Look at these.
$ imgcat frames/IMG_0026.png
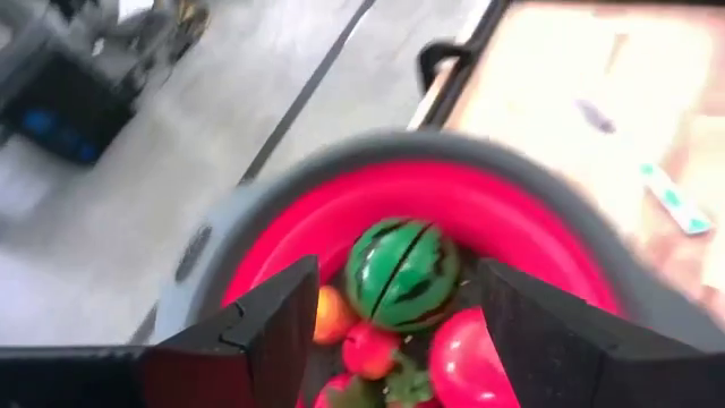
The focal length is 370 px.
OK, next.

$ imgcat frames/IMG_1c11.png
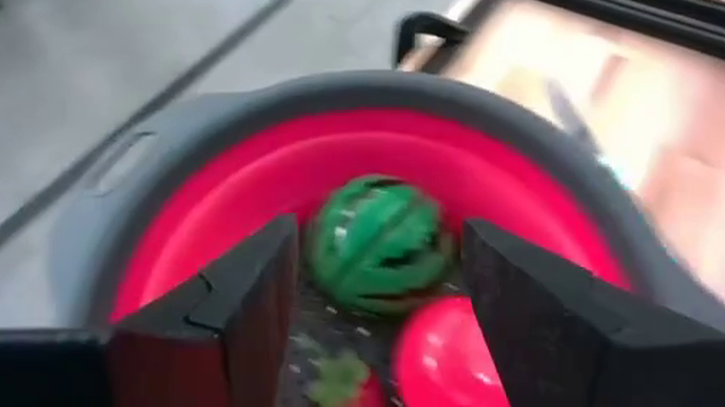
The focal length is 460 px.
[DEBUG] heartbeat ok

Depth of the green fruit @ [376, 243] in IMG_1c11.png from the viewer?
Approximately 17.9 centimetres

